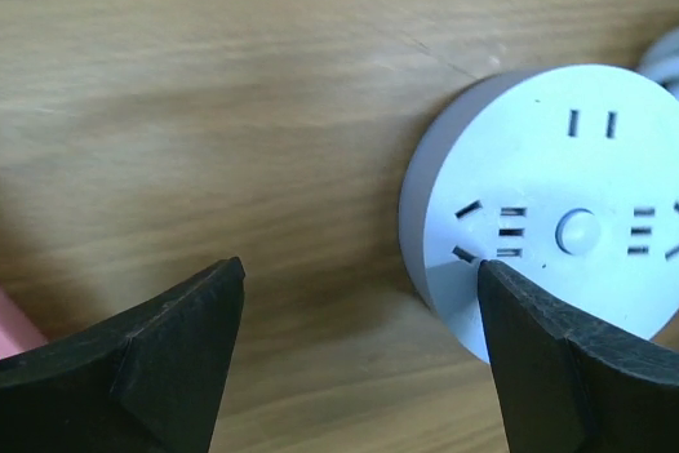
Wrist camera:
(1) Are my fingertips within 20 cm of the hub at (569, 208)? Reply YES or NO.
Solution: YES
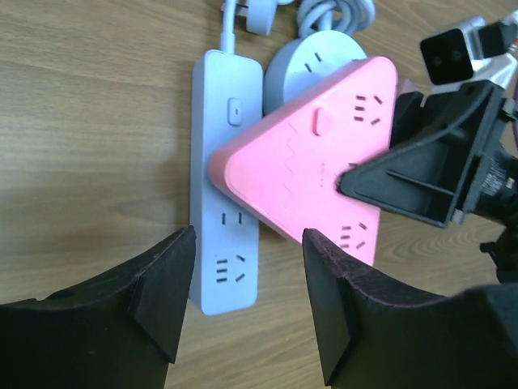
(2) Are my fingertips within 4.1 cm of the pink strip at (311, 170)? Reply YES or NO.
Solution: NO
